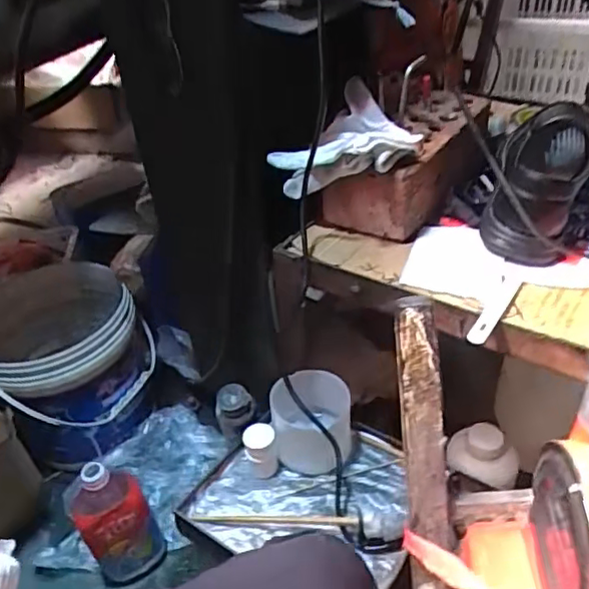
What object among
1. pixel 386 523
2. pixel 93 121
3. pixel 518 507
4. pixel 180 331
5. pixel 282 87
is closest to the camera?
pixel 518 507

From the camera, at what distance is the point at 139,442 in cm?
101.9

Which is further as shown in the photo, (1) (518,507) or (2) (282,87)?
(2) (282,87)

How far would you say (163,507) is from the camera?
3.044 ft

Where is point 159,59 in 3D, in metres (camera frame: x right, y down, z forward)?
(-0.170, -0.296, 0.743)

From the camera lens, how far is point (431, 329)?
468 millimetres

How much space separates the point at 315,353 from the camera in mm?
1042

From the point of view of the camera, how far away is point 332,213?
66.5 cm

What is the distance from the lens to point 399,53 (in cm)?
70.6

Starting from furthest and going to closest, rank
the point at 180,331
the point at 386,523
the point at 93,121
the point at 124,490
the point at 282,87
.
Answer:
1. the point at 93,121
2. the point at 180,331
3. the point at 124,490
4. the point at 282,87
5. the point at 386,523

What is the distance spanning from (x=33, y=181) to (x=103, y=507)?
1.754 metres

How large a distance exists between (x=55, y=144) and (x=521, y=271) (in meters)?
1.947

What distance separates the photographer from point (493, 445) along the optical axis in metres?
0.738

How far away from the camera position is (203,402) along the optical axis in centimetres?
109.0

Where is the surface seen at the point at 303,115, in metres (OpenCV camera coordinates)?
(0.011, -0.221, 0.727)

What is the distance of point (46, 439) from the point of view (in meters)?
0.973

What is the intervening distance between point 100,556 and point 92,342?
12.32 inches

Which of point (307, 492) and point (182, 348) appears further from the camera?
point (182, 348)

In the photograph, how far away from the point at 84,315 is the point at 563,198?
0.859 metres

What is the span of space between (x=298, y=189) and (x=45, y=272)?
601 millimetres

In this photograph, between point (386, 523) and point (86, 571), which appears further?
point (86, 571)

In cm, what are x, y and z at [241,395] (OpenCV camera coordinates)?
(-8.4, 16.1, 94.4)

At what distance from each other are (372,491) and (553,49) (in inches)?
53.87
